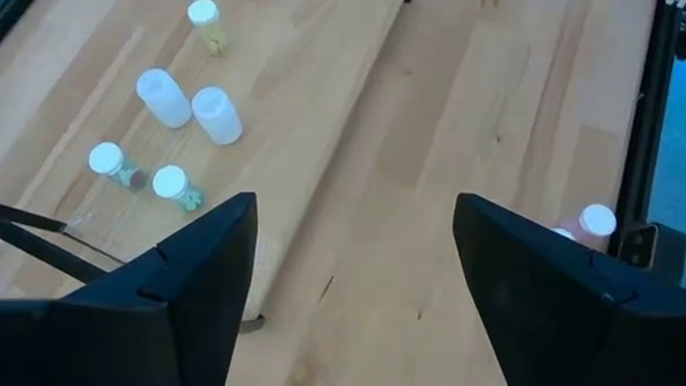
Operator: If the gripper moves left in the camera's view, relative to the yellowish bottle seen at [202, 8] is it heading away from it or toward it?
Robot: toward it
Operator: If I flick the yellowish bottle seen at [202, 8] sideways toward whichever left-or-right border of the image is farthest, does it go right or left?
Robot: right
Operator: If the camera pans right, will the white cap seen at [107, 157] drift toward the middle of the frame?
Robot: no
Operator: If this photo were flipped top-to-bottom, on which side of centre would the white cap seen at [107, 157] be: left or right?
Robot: left
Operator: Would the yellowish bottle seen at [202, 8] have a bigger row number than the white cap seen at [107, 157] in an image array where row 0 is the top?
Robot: no
